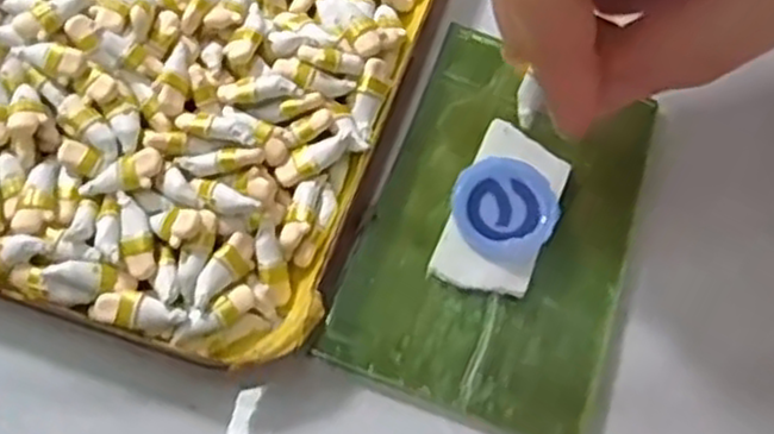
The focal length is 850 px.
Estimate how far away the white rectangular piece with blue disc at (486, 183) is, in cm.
22.4
